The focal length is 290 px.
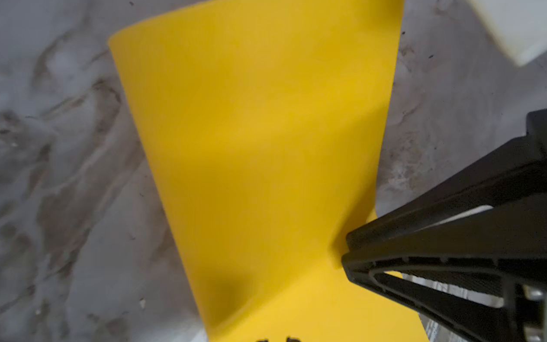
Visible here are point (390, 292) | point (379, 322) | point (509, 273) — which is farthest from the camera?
point (379, 322)

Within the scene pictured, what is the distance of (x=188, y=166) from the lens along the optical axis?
110 millimetres

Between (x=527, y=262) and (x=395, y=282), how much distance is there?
0.052 meters

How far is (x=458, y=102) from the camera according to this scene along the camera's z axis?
166mm

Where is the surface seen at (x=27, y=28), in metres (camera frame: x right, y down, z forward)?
(-0.090, -0.048, 0.112)

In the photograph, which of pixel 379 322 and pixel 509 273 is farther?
pixel 379 322

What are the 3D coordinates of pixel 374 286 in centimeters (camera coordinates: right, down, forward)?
(4.6, 5.0, 12.9)

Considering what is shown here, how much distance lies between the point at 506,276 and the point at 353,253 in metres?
0.056

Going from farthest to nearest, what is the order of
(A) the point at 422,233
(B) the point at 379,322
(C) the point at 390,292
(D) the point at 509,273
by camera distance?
(B) the point at 379,322
(C) the point at 390,292
(A) the point at 422,233
(D) the point at 509,273

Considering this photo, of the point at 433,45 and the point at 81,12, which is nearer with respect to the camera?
the point at 81,12

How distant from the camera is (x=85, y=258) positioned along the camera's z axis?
0.373 ft

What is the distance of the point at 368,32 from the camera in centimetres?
11.4

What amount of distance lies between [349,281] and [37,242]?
0.134m

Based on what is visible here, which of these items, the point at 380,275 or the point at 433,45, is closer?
the point at 380,275

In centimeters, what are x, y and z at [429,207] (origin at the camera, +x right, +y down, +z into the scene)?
(6.2, 1.4, 11.4)

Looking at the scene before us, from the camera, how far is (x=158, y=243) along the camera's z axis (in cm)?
12.1

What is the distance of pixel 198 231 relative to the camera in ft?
0.378

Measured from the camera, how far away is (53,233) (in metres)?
0.111

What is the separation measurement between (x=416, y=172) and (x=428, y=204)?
47mm

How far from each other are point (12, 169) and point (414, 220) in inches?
6.10

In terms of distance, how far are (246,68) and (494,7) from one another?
0.227 feet

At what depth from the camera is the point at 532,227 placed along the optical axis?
0.258ft

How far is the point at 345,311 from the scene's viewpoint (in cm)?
14.2
